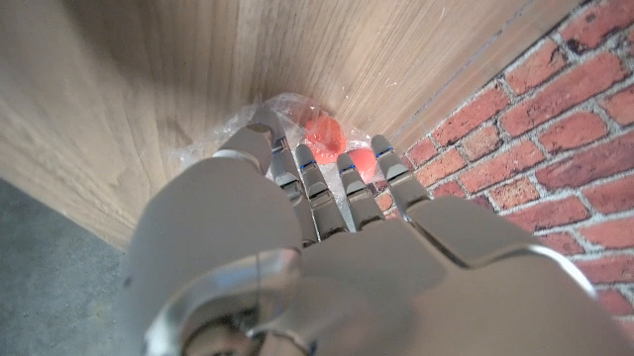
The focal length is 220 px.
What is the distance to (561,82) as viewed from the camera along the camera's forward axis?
1.419ft

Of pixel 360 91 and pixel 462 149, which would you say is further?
pixel 462 149

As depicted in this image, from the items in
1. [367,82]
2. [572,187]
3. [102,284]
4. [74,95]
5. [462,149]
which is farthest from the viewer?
[102,284]

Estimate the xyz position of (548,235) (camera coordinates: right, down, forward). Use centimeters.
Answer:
(56.5, 11.5, 52.8)

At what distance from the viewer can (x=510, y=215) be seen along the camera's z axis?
571 millimetres

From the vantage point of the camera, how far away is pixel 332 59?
0.152 meters

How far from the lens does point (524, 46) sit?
0.433 metres

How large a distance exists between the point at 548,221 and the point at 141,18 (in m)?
0.768

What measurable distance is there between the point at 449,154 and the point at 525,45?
0.269 meters

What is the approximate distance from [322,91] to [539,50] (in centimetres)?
54.8

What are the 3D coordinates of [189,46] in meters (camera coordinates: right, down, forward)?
(-0.053, -0.054, 0.095)

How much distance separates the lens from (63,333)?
0.655 meters

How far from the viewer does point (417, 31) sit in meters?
0.181

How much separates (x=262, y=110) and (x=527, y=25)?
428 millimetres

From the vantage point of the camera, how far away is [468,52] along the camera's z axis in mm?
287

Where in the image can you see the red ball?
[322, 129]

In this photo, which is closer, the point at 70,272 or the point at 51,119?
the point at 51,119

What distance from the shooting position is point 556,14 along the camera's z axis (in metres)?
0.362
